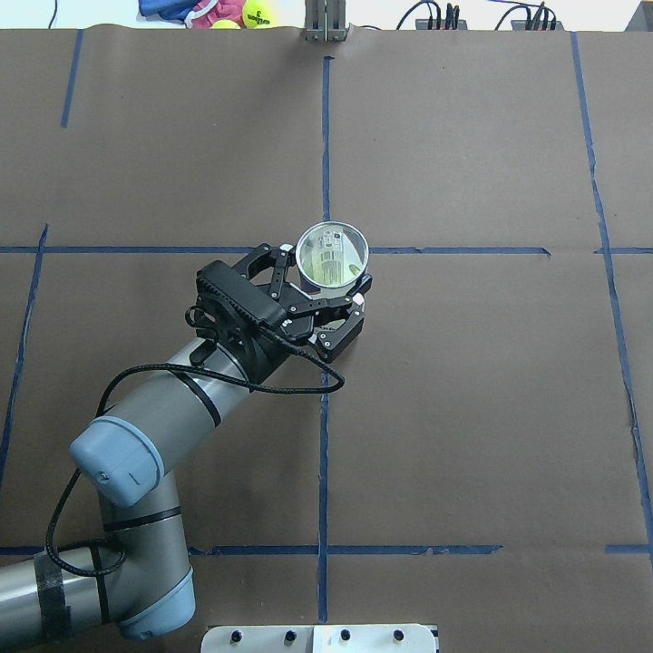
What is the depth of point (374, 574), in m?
0.744
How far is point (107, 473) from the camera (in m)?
0.511
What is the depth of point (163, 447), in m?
0.534
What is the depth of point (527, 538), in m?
0.763
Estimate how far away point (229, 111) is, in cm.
98.0
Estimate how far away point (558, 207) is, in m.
0.930
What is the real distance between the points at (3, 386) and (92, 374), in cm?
11.4
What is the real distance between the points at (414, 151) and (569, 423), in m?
0.453
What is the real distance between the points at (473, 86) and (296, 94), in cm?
28.1
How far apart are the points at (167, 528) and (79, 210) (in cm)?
51.4
